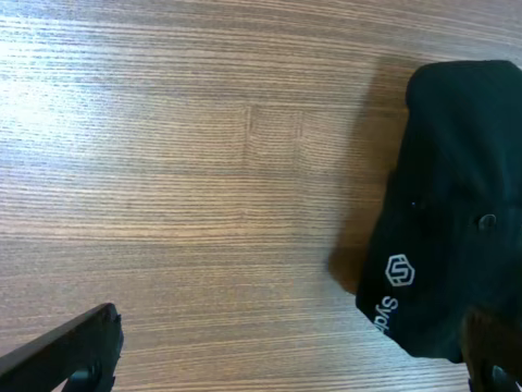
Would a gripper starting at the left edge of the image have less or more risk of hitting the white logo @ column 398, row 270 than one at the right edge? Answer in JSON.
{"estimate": "less"}
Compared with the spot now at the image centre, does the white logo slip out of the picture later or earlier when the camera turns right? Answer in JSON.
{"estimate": "later"}
